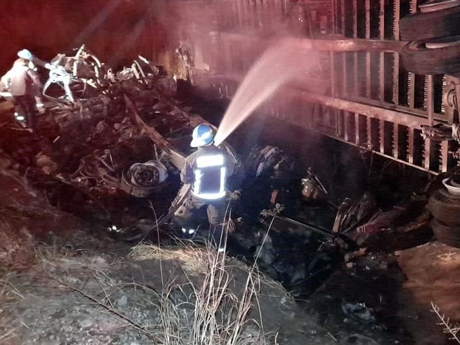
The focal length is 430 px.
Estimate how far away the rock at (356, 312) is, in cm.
388.3
